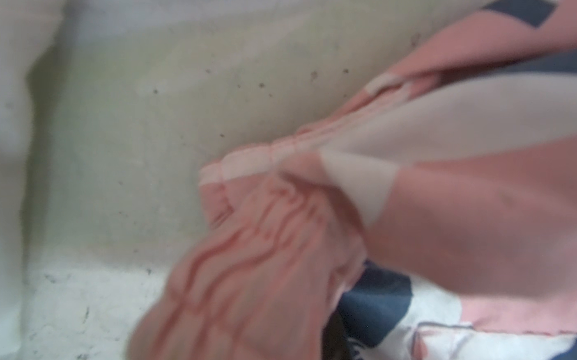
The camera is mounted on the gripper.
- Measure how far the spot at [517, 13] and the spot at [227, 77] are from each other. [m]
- About 0.072 m.
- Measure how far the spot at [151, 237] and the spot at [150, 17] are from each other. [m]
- About 0.058 m.
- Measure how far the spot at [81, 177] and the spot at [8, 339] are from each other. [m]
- About 0.055 m.
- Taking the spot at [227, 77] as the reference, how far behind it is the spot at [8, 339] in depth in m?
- About 0.025 m.
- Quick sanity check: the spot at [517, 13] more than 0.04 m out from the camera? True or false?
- True.
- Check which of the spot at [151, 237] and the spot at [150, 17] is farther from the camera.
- The spot at [151, 237].
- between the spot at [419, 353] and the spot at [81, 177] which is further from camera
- The spot at [419, 353].
